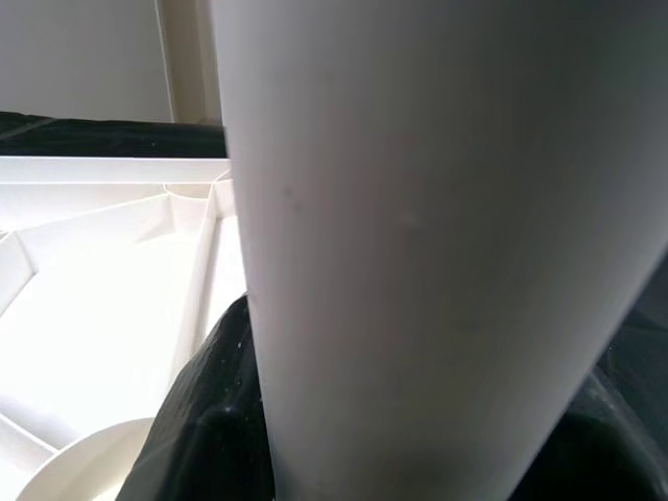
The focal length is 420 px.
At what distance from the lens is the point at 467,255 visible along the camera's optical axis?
0.051m

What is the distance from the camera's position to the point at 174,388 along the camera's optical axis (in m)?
0.064

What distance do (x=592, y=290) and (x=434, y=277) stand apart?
21 mm

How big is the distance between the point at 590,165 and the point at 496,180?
1.0 centimetres

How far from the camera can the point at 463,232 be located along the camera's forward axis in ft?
0.162

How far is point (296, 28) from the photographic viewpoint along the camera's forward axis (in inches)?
1.77

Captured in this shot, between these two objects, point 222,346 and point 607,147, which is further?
point 222,346

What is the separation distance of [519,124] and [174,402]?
0.057 meters

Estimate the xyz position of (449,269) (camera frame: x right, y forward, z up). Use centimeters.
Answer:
(1.4, 5.2, -0.3)

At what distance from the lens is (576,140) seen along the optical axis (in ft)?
0.145

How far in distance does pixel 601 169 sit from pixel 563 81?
0.011 m

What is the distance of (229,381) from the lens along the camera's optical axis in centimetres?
6.0

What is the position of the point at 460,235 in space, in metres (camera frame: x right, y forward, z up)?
(0.015, 0.050, 0.001)

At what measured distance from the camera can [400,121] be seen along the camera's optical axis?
45 mm

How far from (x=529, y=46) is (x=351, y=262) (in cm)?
3.0

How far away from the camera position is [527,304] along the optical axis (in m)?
0.054

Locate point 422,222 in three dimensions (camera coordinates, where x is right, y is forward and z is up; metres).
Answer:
(0.010, 0.049, 0.003)

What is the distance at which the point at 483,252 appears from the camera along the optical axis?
50 millimetres

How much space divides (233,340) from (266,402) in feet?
0.038

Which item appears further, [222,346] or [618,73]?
[222,346]
